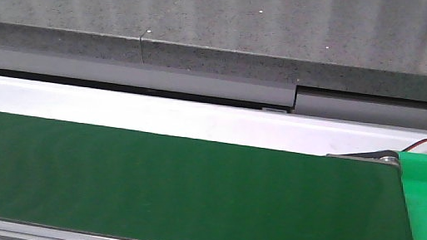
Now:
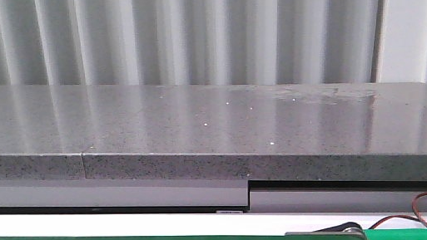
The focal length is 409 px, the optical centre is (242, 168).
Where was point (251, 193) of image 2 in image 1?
[298, 95]
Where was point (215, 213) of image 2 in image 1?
[260, 109]
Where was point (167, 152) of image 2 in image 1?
[222, 46]
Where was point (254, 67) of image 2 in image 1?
out of view
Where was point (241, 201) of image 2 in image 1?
[287, 101]
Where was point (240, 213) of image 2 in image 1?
[285, 112]
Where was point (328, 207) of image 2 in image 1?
[370, 118]
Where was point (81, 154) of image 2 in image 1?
[139, 39]
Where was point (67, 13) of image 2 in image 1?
out of view
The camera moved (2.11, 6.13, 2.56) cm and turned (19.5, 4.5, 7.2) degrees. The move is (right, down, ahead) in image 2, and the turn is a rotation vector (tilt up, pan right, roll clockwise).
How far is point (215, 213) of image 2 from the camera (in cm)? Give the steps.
In image 1: (260, 109)
Lens distortion: small
With the camera's turn undone = (260, 109) rotated by (-19.5, -4.5, -7.2) degrees = (229, 250)
Shift in y = 250 - 213 = 37 px
Pixels from centre = 250 - 168 = 82 px
Depth = (focal length × move down - pixels from centre × move ahead) / shift = (409 × 6.13 - 82 × 2.56) / 37 = (2507.17 - 209.92) / 37 = 2297.25 / 37 = 62.1 cm
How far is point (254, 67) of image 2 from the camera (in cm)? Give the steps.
In image 1: out of view, so can't triangulate
Depth ≈ 108.8 cm
